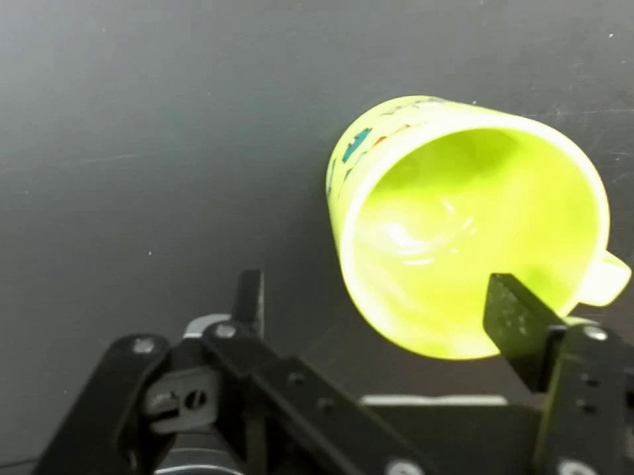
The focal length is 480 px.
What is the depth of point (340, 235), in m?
0.158
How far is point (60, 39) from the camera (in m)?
0.225
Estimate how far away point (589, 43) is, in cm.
22.4
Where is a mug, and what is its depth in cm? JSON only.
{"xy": [466, 193], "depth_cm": 23.7}
